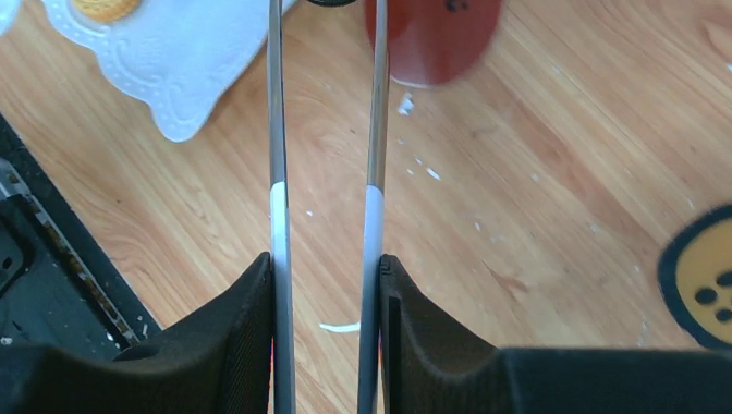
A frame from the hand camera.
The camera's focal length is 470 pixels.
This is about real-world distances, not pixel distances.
need distance the spot at (504, 357) to the spot at (466, 2)
Roughly is fine. Reply in plain English.

About 25 centimeters, straight-line.

For this image, determine the depth of the spot at (466, 2). Roughly is fine. Reply in plain English.

Estimated at 25 centimeters.

please estimate depth for the spot at (504, 357)
Roughly is fine. Reply in plain English.

Roughly 4 centimeters from the viewpoint.

20 centimeters — is the spot at (124, 48) closer than that to the camera? (yes/no)

no

